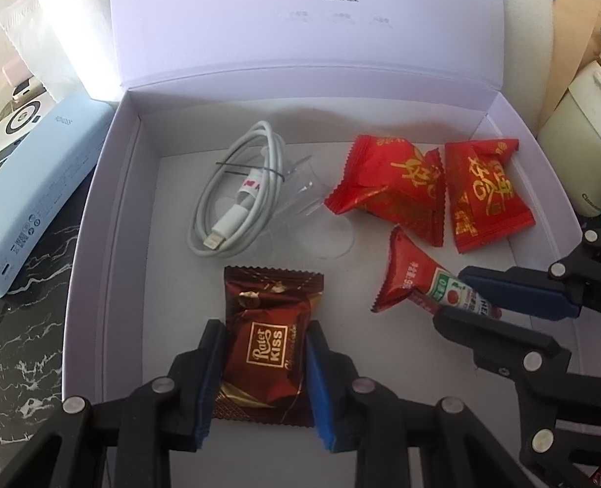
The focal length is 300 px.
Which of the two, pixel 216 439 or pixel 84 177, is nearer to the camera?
pixel 216 439

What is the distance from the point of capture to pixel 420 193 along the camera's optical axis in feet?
0.429

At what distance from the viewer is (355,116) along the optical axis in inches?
6.37

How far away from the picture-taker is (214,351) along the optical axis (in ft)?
0.307

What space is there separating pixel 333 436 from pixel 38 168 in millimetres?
207

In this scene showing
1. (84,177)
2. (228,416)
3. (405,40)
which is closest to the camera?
(228,416)

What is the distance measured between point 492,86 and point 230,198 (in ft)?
0.588

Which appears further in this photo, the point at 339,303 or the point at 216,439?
the point at 339,303

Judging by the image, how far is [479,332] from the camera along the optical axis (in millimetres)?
95

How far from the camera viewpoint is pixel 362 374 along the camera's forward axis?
125 millimetres

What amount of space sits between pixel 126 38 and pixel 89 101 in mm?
85

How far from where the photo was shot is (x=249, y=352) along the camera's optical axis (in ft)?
0.361

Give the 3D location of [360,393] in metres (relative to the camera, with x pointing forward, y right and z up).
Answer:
(0.077, 0.018, -0.042)

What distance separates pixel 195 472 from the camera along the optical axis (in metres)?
0.099

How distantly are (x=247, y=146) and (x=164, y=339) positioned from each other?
0.365 ft

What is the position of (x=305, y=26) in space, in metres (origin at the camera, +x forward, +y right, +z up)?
(0.117, 0.006, 0.103)

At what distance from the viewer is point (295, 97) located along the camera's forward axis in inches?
5.71

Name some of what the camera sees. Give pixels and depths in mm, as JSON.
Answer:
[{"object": "black marble-patterned desk", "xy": [23, 324], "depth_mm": 117}, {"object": "open box", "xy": [117, 234], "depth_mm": 109}, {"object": "chocolate packet", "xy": [269, 348], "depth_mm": 112}]
